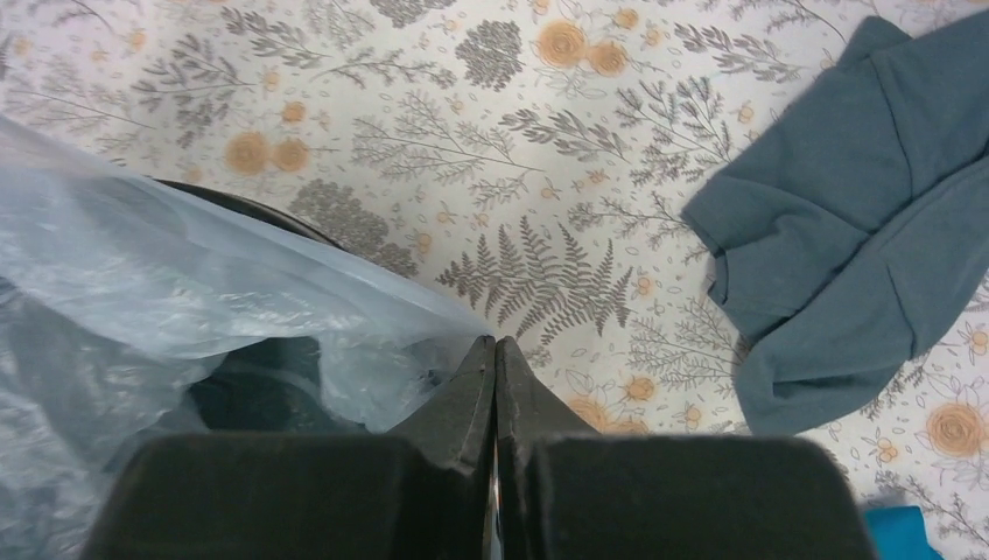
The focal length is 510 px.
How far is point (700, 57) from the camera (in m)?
0.410
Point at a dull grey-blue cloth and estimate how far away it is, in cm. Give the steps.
Pixel: (839, 218)
Endpoints: (772, 126), (961, 310)
Size in pixels = √((961 − 772)² + (310 − 126)²) = 264 px
Real size ≈ 18.5 cm
Distance = focal length × real size ÷ size in pixels = 510 × 18.5 ÷ 264 = 35.7 cm
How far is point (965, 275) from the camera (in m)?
0.352
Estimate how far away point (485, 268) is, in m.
0.414
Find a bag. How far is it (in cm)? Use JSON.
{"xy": [153, 280], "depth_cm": 15.5}
